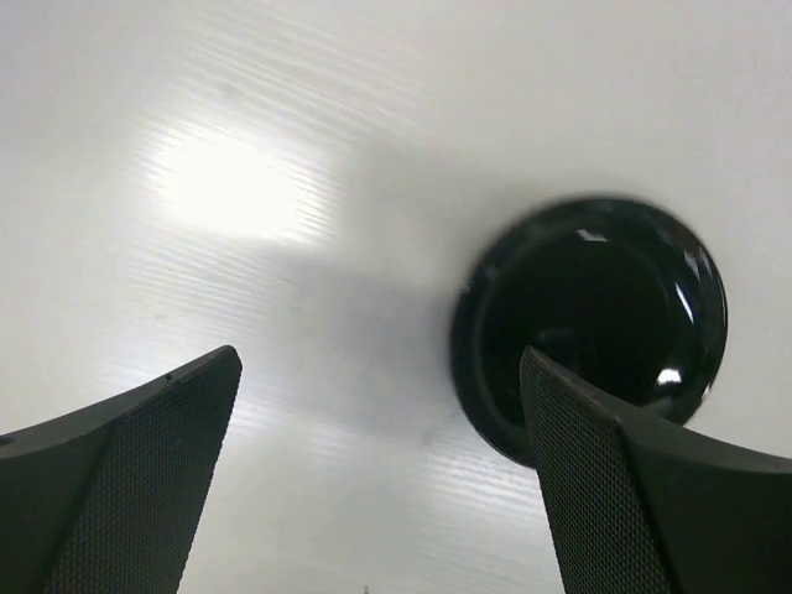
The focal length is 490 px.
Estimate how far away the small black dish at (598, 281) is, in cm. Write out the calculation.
Actual size ≈ 14.7 cm
Opposite edges: (450, 360), (722, 284)
Size in pixels = √((722 − 450)² + (360 − 284)²) = 282 px
Depth = focal length × actual size / size in pixels = 490 × 14.7 / 282 = 25.5 cm
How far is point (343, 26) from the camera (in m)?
0.23
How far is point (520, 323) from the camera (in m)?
0.25
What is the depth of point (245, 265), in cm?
24.3
